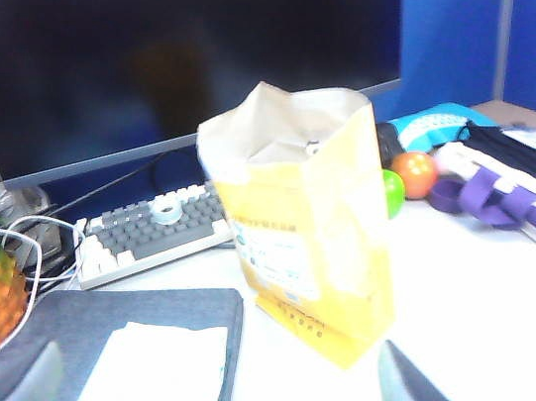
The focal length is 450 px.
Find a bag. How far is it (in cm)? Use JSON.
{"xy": [315, 234], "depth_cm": 37.3}
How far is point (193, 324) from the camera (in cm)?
52.7
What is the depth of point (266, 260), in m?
0.436
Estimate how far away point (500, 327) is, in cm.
49.6
